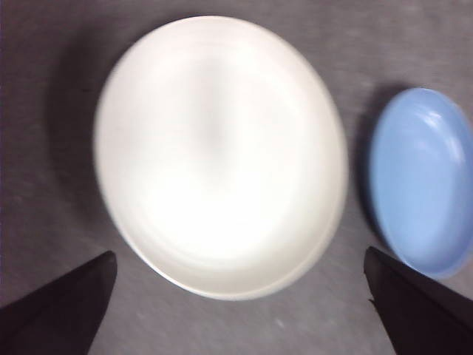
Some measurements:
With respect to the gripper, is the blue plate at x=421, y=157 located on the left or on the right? right
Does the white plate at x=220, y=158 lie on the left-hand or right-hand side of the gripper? left
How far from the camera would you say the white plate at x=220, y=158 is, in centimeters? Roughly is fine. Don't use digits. twenty-seven centimetres
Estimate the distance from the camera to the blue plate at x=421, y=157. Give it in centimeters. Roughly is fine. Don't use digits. thirty-eight centimetres
